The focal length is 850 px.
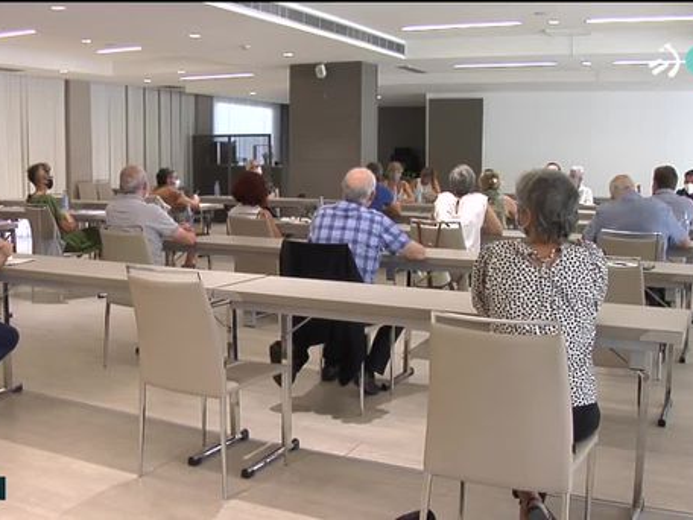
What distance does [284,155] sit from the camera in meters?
19.3

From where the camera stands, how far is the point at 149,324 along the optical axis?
118 inches

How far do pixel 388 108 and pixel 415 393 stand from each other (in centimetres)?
1542

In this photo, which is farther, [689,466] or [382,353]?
[382,353]

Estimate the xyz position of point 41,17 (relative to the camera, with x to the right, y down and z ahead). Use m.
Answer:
(-0.36, -0.29, 1.01)

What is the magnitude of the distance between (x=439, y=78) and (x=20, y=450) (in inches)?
383

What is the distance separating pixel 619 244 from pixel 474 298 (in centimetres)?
270

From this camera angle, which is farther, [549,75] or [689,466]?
[549,75]

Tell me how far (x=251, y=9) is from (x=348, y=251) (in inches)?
104

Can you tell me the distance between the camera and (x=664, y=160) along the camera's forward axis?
13125 mm

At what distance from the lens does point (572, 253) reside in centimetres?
244

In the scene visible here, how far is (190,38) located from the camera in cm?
130

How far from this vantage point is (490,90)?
13459 millimetres

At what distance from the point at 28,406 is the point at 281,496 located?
1602 millimetres

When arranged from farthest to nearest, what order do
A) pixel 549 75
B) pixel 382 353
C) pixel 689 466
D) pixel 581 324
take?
pixel 549 75, pixel 382 353, pixel 689 466, pixel 581 324

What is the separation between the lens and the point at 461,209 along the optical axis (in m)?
5.85

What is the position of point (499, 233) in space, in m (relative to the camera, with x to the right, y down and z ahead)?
(1.06, -0.18, 5.93)

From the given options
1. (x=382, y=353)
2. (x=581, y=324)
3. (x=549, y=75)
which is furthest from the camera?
(x=549, y=75)

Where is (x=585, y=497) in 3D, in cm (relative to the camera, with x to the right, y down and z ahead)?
(77, 77, 277)

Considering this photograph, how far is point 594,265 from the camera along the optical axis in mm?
2462

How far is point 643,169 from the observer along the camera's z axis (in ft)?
43.5

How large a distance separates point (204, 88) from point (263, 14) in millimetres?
13460
